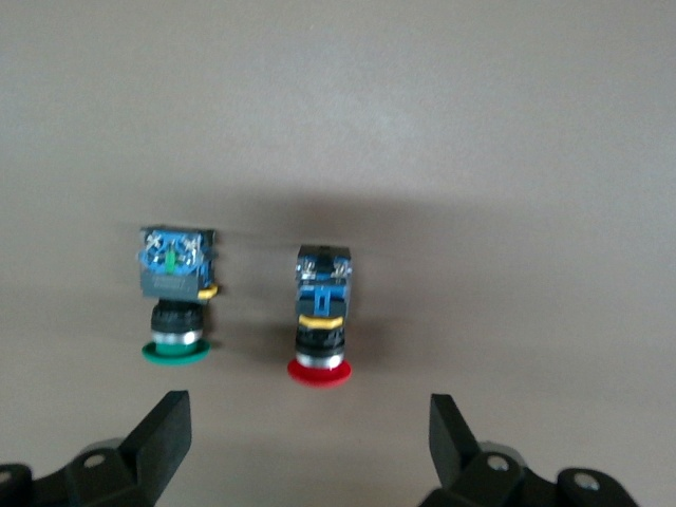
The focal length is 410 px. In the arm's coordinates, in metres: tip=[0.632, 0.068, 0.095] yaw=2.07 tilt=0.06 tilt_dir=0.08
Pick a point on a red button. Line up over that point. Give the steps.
Red button: pixel (320, 312)
Where the gripper would land: (322, 341)
Offset right in the image ≈ -0.001 m
Offset up in the image ≈ 0.019 m
Image right, in the arm's axes = (cos(yaw), sin(yaw)) = (cos(2.07), sin(2.07)) = (-0.479, 0.878)
Image up, in the arm's axes = (-sin(yaw), cos(yaw)) = (-0.878, -0.479)
Move = offset right × image right + offset up × image up = -0.001 × (-0.479, 0.878) + 0.019 × (-0.878, -0.479) = (-0.016, -0.010) m
Goal = tip + move = (0.632, 0.068) + (-0.016, -0.010) = (0.616, 0.058) m
Distance to move = √((-0.016)² + (-0.010)²) = 0.019 m
Lined up before the move (within 0.02 m)? 0.019 < 0.02, so yes
